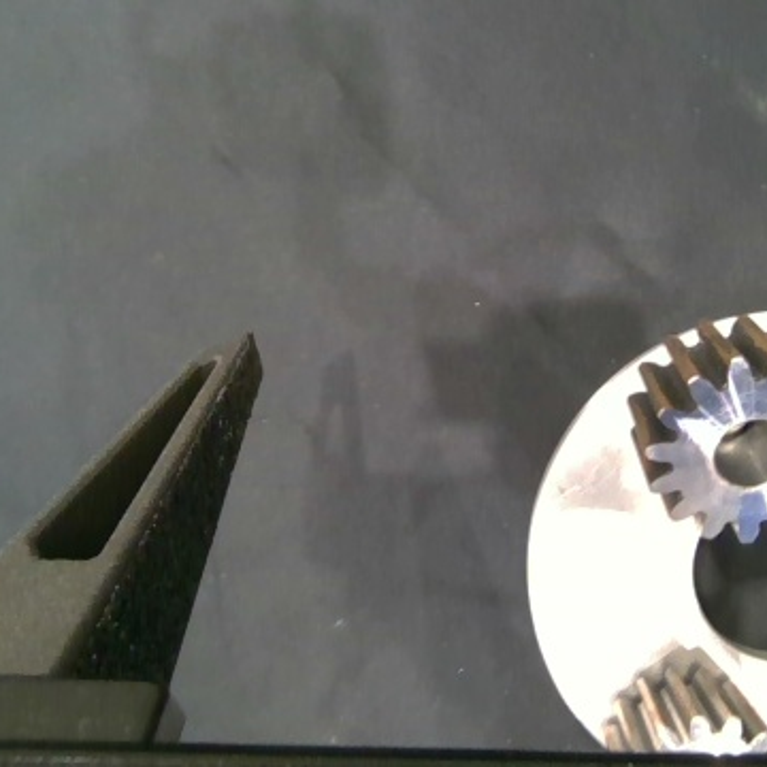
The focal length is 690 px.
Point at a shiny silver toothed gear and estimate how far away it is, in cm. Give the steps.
Pixel: (719, 390)
Endpoints: (704, 322), (745, 542)
Span in pixels = sqrt((745 - 704)**2 + (542 - 322)**2) = 224 px
True span ~ 4.7 cm
Depth = focal length * true span / span in pixels = 690 * 4.7 / 224 = 14.5 cm
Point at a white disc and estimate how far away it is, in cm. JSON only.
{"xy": [610, 552], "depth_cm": 18.4}
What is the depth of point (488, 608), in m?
0.19
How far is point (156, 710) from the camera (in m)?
0.06
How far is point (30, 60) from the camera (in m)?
0.19
